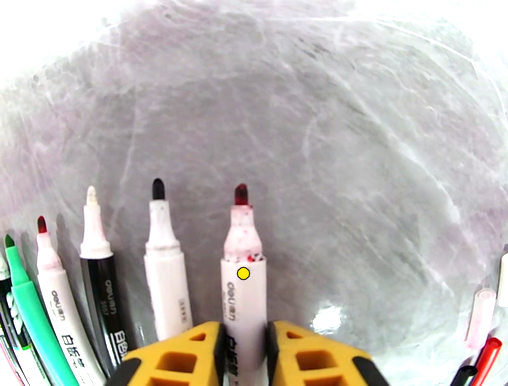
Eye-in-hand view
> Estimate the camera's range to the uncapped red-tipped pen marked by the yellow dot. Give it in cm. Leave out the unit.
8.2
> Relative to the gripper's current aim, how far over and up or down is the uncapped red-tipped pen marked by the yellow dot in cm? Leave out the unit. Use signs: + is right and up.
(-0.4, 2.6)
